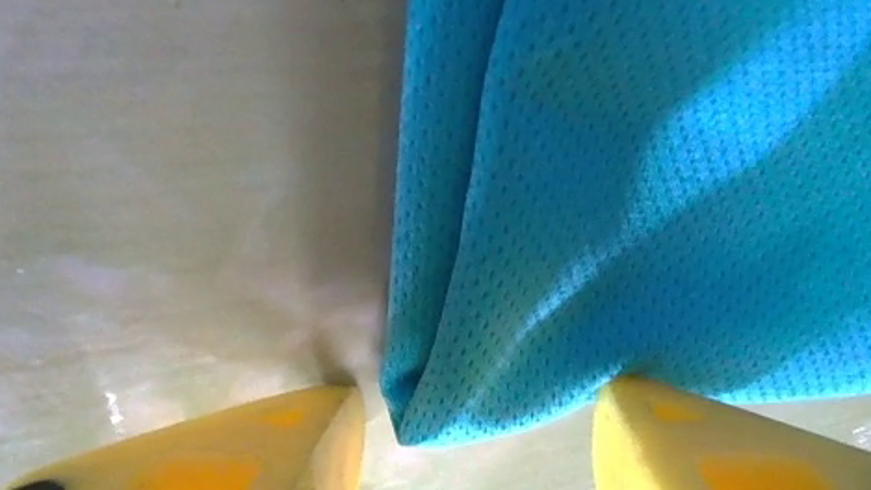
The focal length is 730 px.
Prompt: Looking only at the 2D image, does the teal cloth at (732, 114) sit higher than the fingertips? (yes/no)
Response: Yes.

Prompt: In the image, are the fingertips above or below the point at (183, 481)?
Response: The fingertips appear above the point at (183, 481) in the image.

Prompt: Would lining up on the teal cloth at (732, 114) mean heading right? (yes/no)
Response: Yes.

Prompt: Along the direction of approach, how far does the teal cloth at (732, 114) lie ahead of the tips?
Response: 0.5 centimeters from the fingertips.

